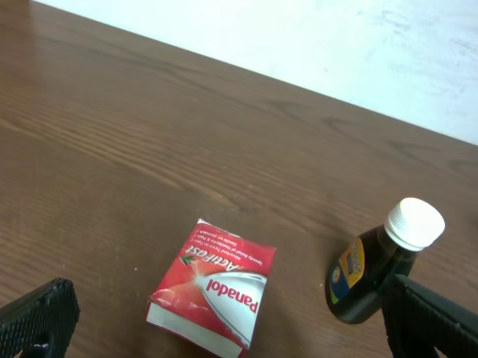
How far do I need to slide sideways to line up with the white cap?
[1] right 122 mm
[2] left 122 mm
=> 1
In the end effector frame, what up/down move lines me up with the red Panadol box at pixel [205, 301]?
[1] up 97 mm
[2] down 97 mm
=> 2
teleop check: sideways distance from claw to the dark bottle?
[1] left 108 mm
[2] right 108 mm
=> 2
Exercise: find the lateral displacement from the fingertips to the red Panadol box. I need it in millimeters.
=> left 11 mm
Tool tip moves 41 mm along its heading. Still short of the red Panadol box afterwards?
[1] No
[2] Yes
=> 2
